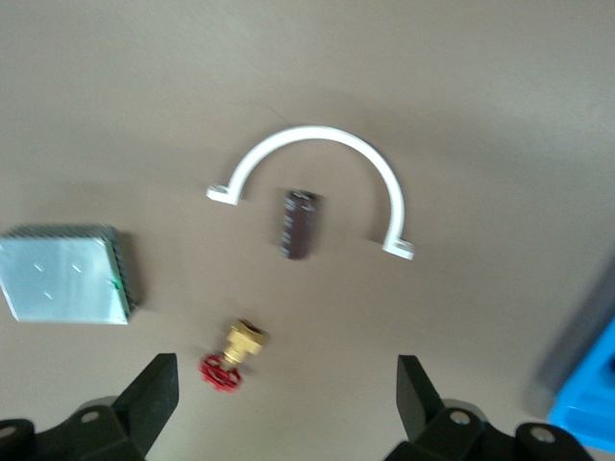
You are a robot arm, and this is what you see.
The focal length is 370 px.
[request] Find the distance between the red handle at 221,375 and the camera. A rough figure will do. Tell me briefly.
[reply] It's roughly 420 mm from the lens.
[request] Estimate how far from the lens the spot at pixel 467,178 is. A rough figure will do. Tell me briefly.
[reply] Its depth is about 341 mm.
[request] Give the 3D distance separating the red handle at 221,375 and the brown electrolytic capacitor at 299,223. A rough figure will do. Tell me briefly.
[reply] ~206 mm
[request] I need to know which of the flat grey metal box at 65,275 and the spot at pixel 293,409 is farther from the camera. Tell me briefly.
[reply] That's the spot at pixel 293,409.
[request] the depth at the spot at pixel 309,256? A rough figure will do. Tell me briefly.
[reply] That's 386 mm.
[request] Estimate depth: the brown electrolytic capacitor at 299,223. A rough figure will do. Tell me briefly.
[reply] Its depth is about 346 mm.
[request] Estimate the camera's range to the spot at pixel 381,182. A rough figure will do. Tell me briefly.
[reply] That's 350 mm.
